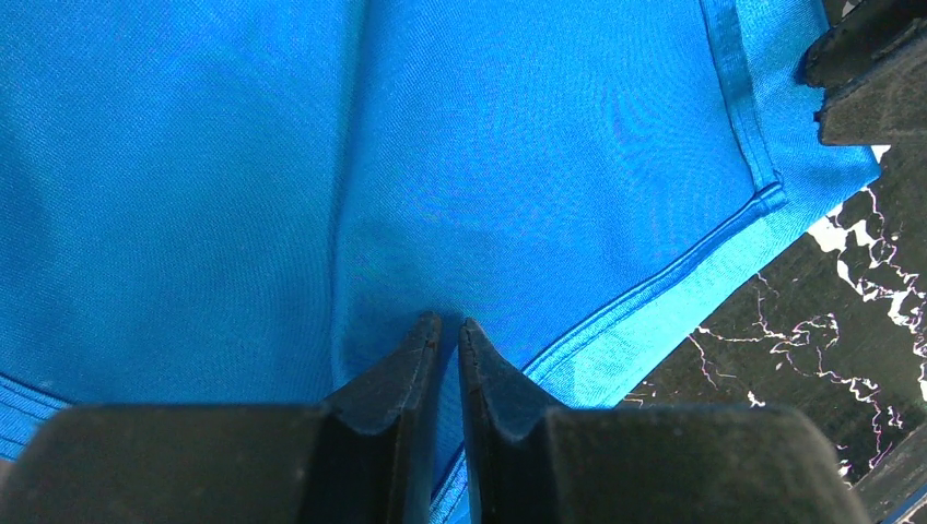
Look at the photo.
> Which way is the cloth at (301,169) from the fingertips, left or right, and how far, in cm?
Approximately 3.7 centimeters left.
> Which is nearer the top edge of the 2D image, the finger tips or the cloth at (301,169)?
The cloth at (301,169) is closer to the top edge than the finger tips.
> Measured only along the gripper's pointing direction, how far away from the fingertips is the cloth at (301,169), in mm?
About 14 millimeters, forward only.
